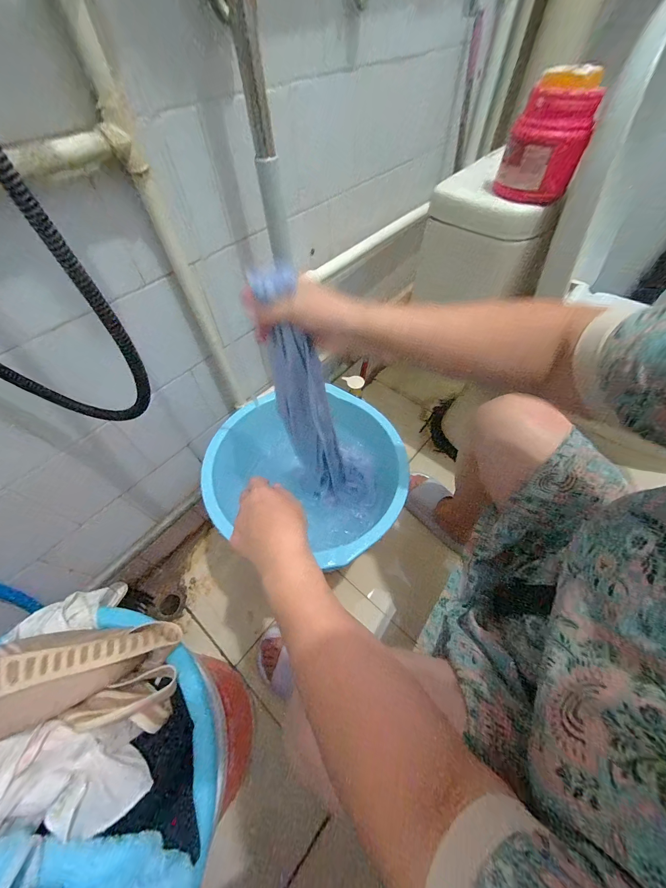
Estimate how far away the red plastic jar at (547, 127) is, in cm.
42.7
